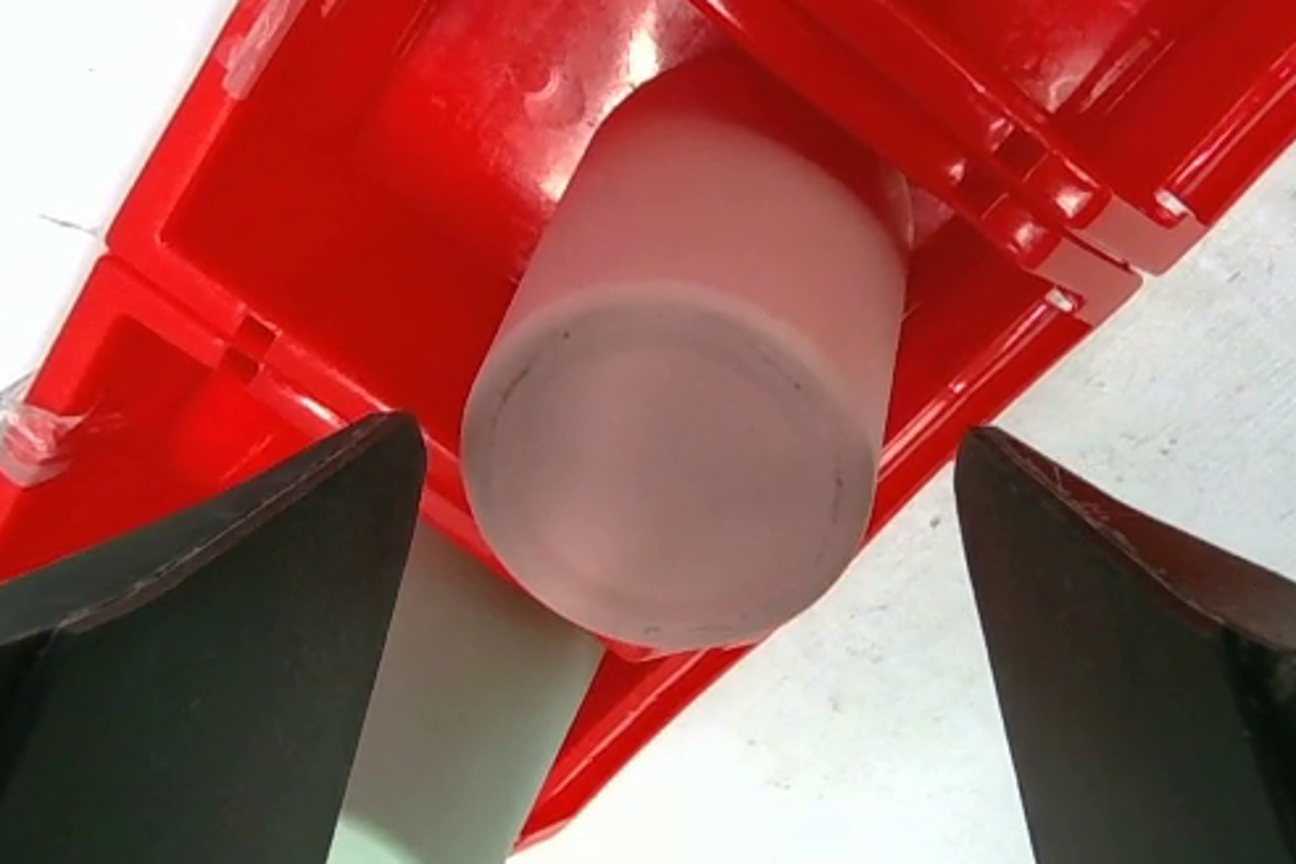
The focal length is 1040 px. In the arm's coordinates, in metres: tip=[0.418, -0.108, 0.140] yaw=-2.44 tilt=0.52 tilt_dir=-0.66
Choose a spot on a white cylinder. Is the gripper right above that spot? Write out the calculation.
White cylinder: pixel (686, 396)
Spot straight below the gripper: (683, 444)
Error right in the picture ≈ 0.001 m
Error up in the picture ≈ 0.009 m
Picture right, in the arm's axes = (cos(yaw), sin(yaw)) = (cos(-2.44), sin(-2.44)) = (-0.764, -0.645)
Picture up, in the arm's axes = (-sin(yaw), cos(yaw)) = (0.645, -0.764)
Move = error right × picture right + error up × picture up = 0.001 × (-0.764, -0.645) + 0.009 × (0.645, -0.764) = (0.005, -0.008) m
Target = tip + move = (0.418, -0.108) + (0.005, -0.008) = (0.423, -0.116) m
Distance to move = √(0.005² + (-0.008)²) = 0.009 m
Lined up (within 0.02 m)? 0.009 < 0.02, so yes
